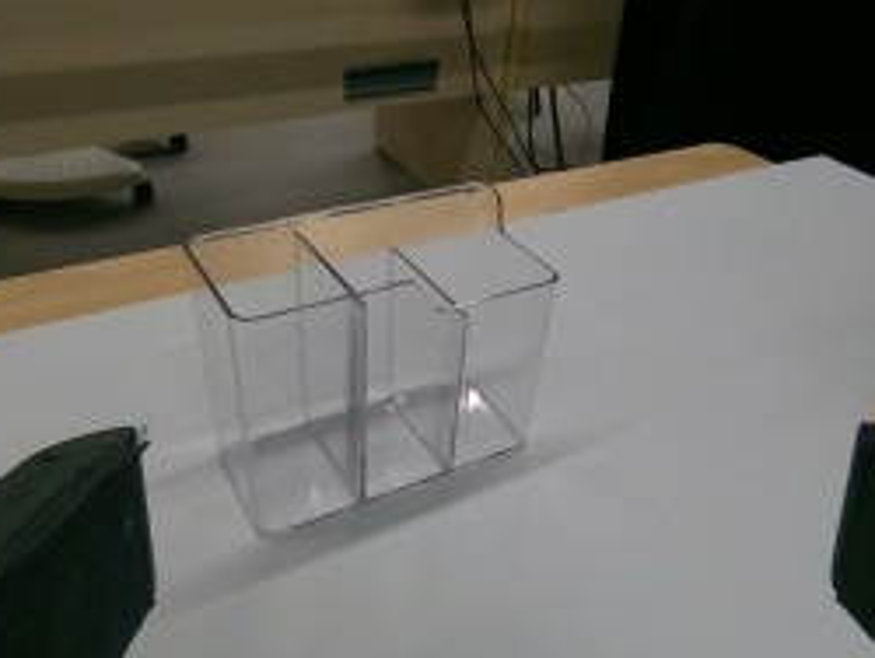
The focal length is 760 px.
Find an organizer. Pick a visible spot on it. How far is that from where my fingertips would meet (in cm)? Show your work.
Where the fingertips would meet: at (478, 463), depth ≈ 11.4 cm
Organizer: at (372, 306), depth ≈ 24.9 cm
Ahead = object depth − fingertip depth = 24.9 − 11.4 = 13.5 cm
Right of the fingertips ≈ -2.3 cm
Down from the fingertips ≈ -4.2 cm
Distance = √(ahead² + right² + down²) = √(13.5² + (-2.3)² + (-4.2)²) = 14.3 cm
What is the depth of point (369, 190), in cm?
196.4
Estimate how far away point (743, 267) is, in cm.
48.1
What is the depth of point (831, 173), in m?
0.614
